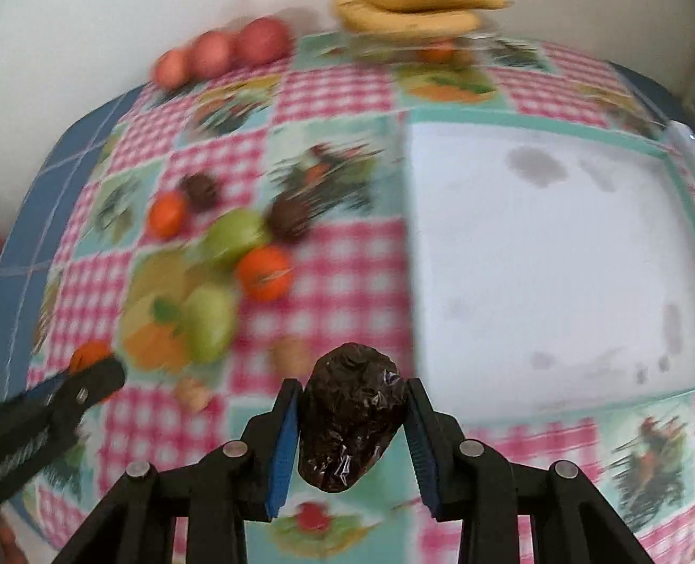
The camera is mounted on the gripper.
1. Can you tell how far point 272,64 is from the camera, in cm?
approximately 37.0 cm
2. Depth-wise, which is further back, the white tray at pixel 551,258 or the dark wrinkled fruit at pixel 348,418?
the white tray
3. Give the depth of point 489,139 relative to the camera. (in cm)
approximately 25.1 cm
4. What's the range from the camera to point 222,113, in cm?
approximately 32.5 cm
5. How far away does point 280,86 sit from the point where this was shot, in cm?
approximately 33.0 cm
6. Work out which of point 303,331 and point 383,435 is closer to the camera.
point 383,435
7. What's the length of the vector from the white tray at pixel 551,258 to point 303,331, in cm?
approximately 18.6 cm
